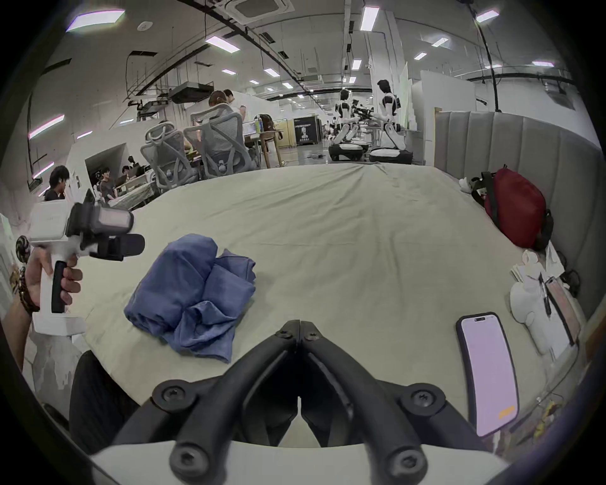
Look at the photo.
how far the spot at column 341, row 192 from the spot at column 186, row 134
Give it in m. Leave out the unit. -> 1.285
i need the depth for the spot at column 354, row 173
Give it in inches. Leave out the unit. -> 29.7
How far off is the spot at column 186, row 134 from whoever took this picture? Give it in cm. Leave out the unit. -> 101.0
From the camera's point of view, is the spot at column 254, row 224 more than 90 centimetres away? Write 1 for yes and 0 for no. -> 0
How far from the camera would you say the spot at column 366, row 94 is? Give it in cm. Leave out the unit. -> 522.1
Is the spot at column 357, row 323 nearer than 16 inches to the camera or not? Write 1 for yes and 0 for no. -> 1
